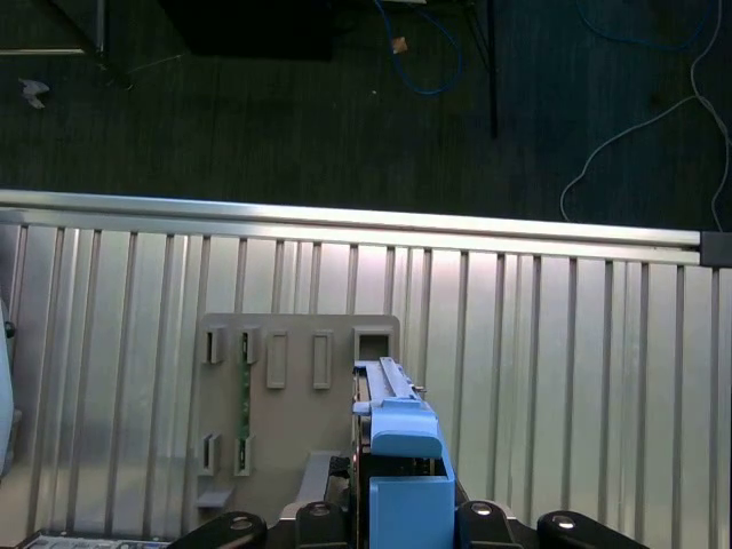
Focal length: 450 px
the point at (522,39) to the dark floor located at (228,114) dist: 92 cm
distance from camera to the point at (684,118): 136 cm
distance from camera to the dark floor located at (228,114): 133 cm
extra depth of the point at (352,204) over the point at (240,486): 85 cm
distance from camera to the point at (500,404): 48 cm
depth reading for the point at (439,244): 49 cm
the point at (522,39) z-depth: 136 cm
